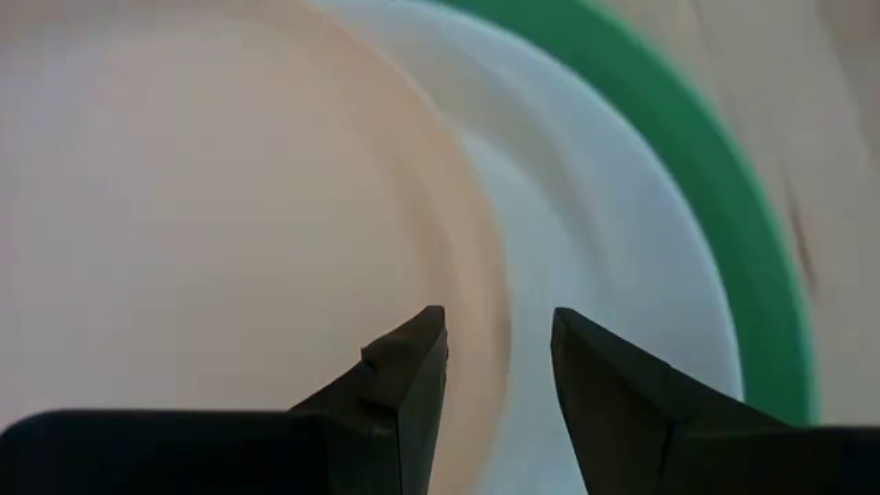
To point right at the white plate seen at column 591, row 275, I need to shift 36 mm to the right and 1 mm up.
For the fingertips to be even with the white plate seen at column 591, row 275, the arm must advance 33 mm.
